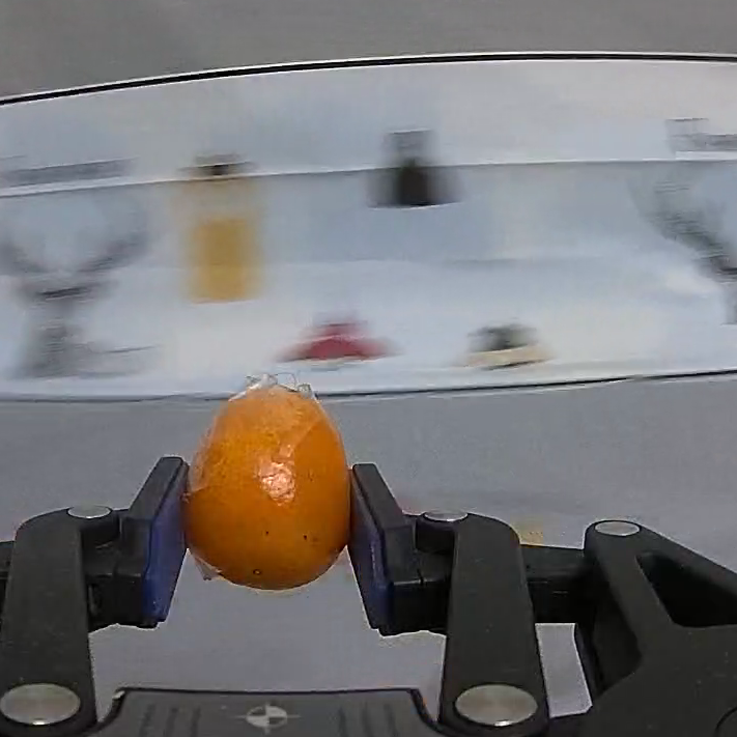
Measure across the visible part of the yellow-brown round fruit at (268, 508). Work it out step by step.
Actual size: about 3.6 cm
Edges: (255, 587), (288, 388)
Apparent size = sqrt((288 - 255)^2 + (587 - 388)^2) = 202 px
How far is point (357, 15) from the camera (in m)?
0.609
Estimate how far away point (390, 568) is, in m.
0.097
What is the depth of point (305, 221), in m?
0.650
